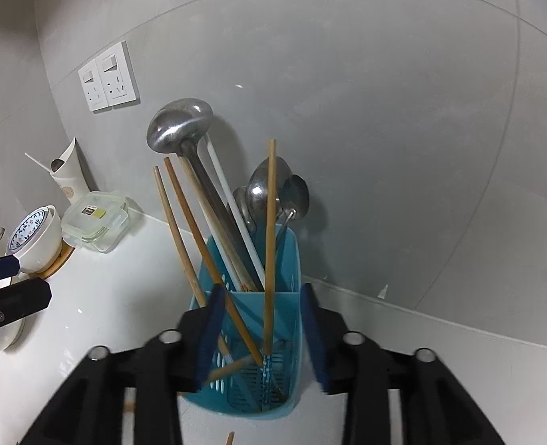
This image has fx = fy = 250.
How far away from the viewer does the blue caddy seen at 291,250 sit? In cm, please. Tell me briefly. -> The blue caddy seen at 291,250 sits 21.4cm from the camera.
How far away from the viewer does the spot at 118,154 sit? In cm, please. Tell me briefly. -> The spot at 118,154 sits 37.0cm from the camera.
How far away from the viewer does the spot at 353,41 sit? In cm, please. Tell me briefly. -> The spot at 353,41 sits 13.0cm from the camera.
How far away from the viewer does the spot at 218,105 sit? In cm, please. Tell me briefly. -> The spot at 218,105 sits 21.8cm from the camera.
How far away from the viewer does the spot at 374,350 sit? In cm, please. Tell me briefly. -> The spot at 374,350 sits 6.8cm from the camera.
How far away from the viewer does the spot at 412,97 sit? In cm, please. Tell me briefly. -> The spot at 412,97 sits 13.6cm from the camera.
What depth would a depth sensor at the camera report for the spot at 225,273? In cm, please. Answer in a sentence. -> Judging by eye, the spot at 225,273 is 22.6cm from the camera.
